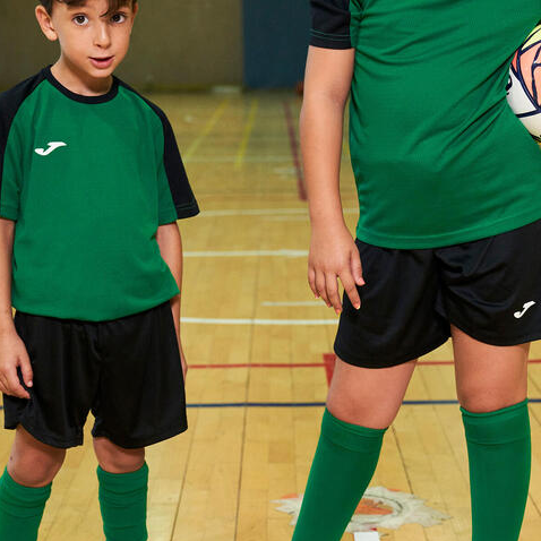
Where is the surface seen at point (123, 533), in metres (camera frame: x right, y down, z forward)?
(-0.26, 0.47, 2.13)

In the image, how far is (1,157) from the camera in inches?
75.1

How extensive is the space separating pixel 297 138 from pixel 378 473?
8.91 m

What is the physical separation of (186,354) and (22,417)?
2.03m

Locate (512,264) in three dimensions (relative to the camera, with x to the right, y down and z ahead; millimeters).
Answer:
(387, -10, 1864)

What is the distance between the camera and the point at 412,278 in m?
1.89

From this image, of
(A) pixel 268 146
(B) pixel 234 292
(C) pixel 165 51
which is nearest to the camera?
(B) pixel 234 292

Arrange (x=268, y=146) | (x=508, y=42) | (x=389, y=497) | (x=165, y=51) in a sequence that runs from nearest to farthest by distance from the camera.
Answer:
1. (x=508, y=42)
2. (x=389, y=497)
3. (x=268, y=146)
4. (x=165, y=51)

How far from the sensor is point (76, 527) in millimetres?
2611

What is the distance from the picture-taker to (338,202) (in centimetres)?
190

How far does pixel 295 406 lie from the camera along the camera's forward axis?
3.45 m

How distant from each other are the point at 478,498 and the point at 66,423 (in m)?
0.71

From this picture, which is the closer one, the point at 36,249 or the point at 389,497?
the point at 36,249

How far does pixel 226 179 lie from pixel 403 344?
6.85 meters

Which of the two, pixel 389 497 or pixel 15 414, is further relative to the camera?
pixel 389 497

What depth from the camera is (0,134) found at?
1902 millimetres

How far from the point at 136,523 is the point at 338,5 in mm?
987

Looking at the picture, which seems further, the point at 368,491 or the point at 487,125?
the point at 368,491

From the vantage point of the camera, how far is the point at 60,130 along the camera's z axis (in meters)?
1.92

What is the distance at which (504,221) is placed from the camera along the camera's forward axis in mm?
1863

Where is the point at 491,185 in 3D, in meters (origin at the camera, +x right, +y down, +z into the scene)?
(0.35, -0.14, 1.85)

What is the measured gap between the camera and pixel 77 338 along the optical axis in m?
1.95

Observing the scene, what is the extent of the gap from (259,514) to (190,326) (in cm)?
181
